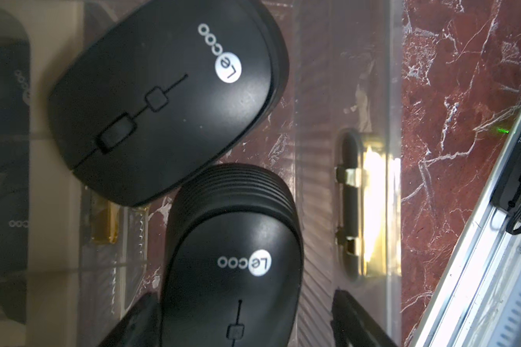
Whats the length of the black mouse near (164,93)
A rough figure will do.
9 centimetres
